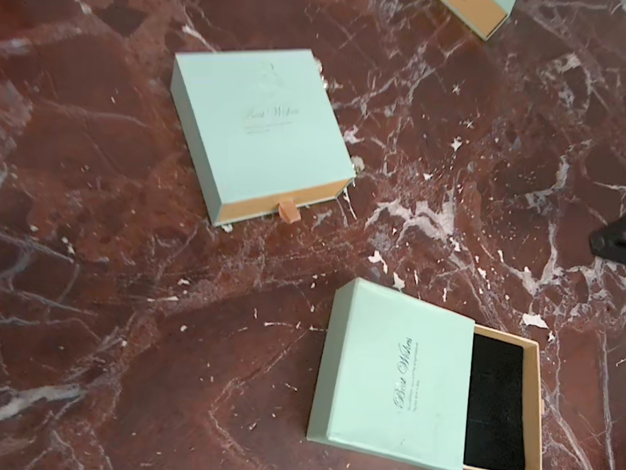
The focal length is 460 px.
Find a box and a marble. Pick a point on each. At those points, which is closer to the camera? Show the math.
Box: pixel (428, 385), depth ≈ 28.8 cm
Marble: pixel (25, 339), depth ≈ 23.2 cm
Depths: 23.2 < 28.8
Closer to the camera: marble
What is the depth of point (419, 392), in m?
0.284
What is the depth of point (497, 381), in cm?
33.1
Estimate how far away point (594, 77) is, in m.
0.554
